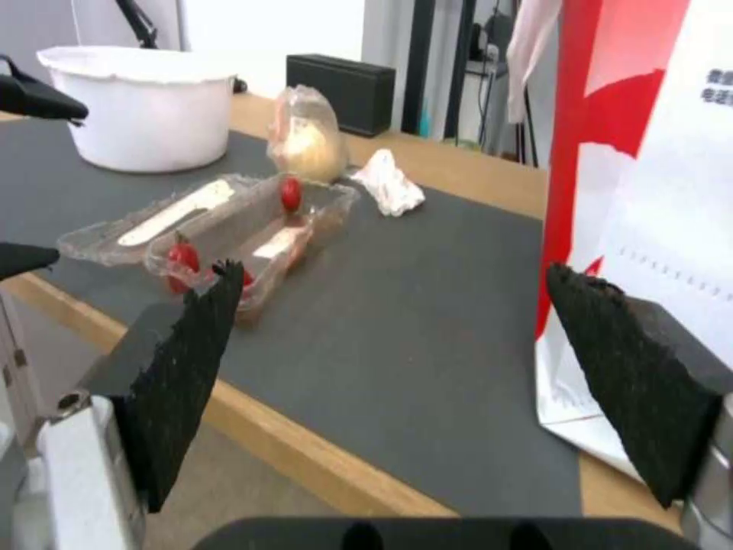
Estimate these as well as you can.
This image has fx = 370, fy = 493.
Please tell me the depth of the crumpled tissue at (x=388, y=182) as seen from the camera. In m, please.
0.461 m
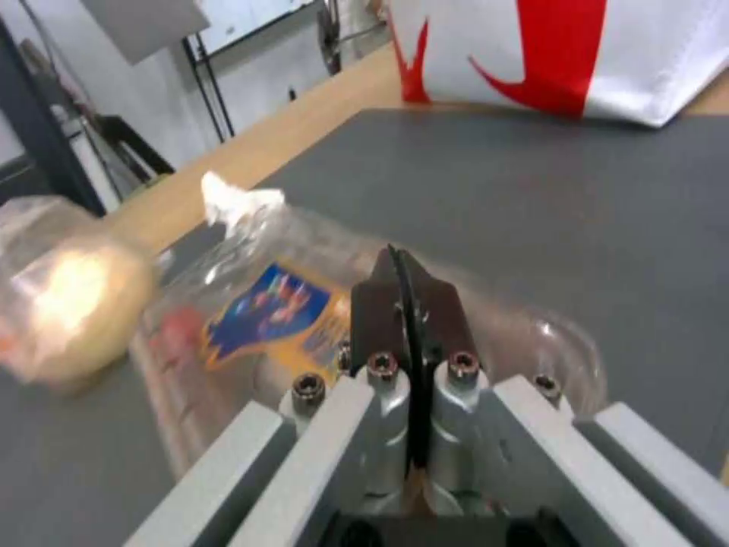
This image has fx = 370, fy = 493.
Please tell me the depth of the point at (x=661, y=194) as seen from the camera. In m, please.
0.190 m
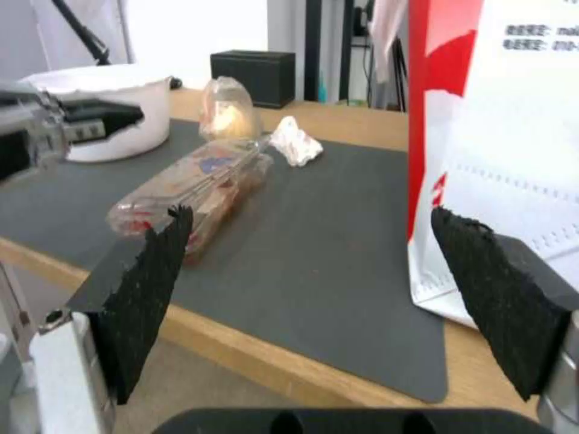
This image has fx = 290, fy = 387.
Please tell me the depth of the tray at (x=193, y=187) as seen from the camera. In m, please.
0.330 m
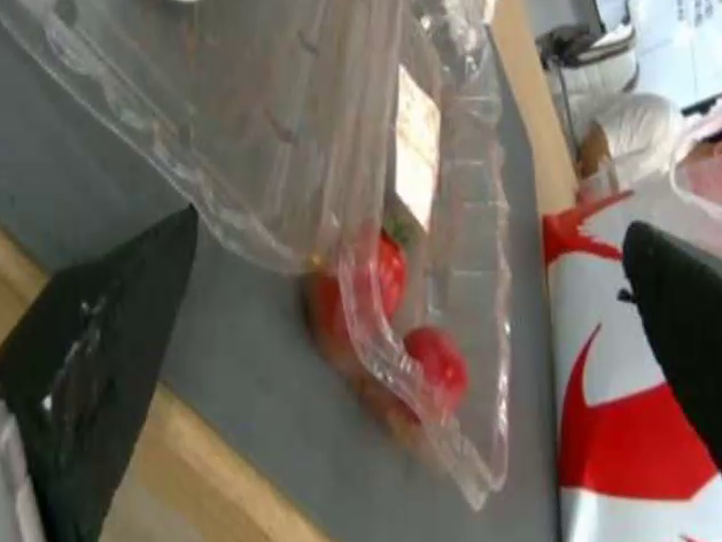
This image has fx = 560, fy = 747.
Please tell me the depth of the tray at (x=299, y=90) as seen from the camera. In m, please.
0.185 m
